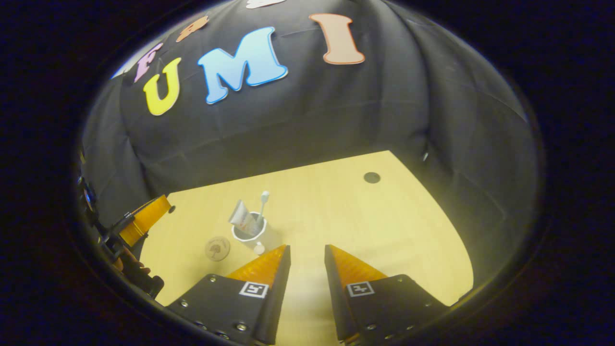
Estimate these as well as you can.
How far is the wooden desktop at (336, 211) located from the round brown coaster at (217, 248)?
Answer:
34 centimetres
Who's closer to the camera, pixel (395, 282) or the round brown coaster at (217, 248)?
Answer:
pixel (395, 282)
Which of the wooden desktop at (336, 211) and pixel (359, 273) is at the front, depth-wise?
Answer:
pixel (359, 273)
Estimate the camera's range to pixel (316, 122).
Answer:
52 centimetres
quick q: pixel (305, 141) farther from cam than pixel (310, 107)? Reply YES or NO.
Answer:
YES
depth of pixel (274, 208)
Answer:
45 centimetres
Depth estimate for pixel (274, 194), please.
Answer:
50 centimetres
what is distance between pixel (305, 141) and pixel (274, 208)
Answer:
31 centimetres
